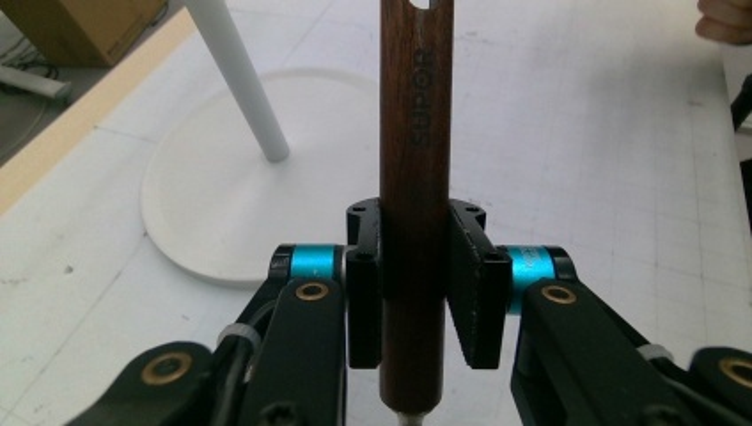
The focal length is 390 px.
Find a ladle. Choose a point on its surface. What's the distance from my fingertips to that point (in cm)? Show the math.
Where the fingertips would meet: at (409, 238), depth ≈ 11.4 cm
Ladle: at (414, 178), depth ≈ 8.6 cm
Ahead = object depth - fingertip depth = 8.6 - 11.4 = -2.8 cm
Right of the fingertips ≈ -0.1 cm
Down from the fingertips ≈ -1.5 cm
Total distance = √(ahead² + right² + down²) = √((-2.8)² + (-0.1)² + (-1.5)²) = 3.2 cm
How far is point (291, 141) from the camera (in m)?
0.30
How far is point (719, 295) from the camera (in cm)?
21.8
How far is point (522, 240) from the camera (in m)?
0.25
